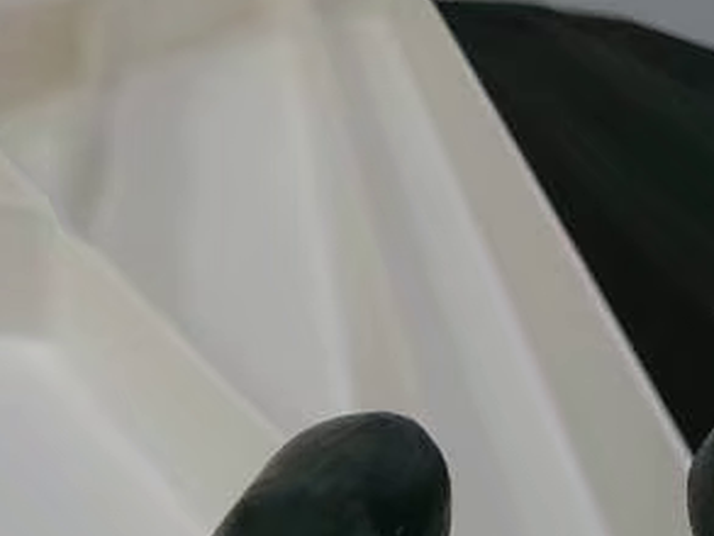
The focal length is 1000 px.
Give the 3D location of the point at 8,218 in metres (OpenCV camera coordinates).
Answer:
(-0.061, -0.008, 0.187)

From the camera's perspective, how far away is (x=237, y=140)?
27.8 centimetres

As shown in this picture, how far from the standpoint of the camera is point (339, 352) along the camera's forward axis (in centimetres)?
20.3

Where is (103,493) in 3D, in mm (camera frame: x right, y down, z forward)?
(-39, 35, 157)

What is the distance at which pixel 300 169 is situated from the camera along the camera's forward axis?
0.272 m

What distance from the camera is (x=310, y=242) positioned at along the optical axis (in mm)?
240

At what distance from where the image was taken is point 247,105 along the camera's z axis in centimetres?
29.9

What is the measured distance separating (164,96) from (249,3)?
0.094 metres

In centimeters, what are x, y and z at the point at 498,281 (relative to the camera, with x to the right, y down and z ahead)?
(3.5, 0.3, 24.3)

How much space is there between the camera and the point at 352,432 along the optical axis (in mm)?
91

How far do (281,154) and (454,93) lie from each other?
0.253 ft

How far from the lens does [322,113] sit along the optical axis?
0.307 m

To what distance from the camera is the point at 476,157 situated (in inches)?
11.70

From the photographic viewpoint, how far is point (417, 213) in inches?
10.48
